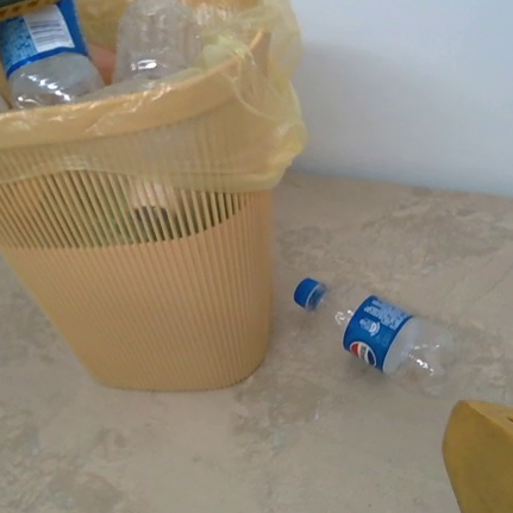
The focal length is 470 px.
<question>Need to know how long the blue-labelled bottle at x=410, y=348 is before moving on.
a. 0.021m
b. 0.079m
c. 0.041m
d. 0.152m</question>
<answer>d</answer>
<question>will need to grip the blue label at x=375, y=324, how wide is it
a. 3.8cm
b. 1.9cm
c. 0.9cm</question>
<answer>a</answer>
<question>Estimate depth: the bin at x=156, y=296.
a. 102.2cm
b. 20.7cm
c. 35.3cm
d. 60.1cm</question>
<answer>c</answer>
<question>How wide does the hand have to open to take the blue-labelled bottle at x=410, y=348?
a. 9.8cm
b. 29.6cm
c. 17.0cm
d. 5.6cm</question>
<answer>d</answer>
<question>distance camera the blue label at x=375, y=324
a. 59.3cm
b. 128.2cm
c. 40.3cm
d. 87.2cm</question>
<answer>c</answer>
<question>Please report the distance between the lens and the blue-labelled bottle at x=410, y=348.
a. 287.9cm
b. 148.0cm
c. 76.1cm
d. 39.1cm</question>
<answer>d</answer>
